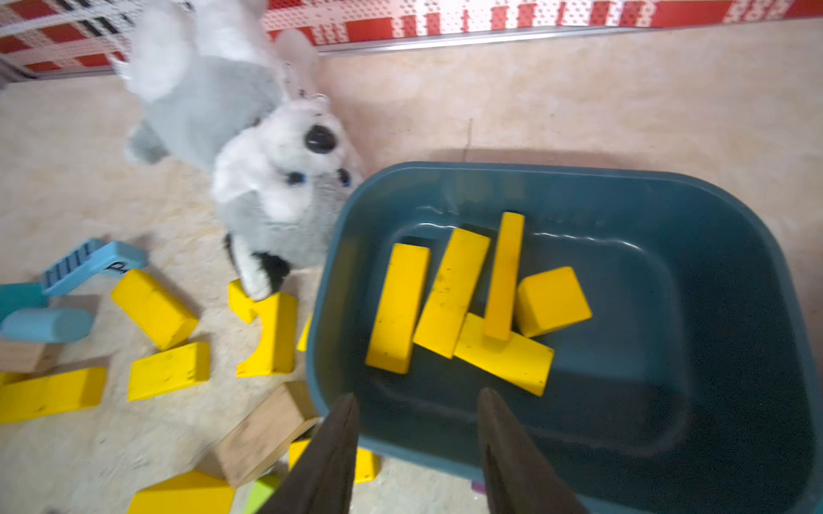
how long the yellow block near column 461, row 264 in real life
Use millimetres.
89 millimeters
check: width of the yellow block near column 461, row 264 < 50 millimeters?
Yes
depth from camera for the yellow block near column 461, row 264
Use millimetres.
220 millimeters
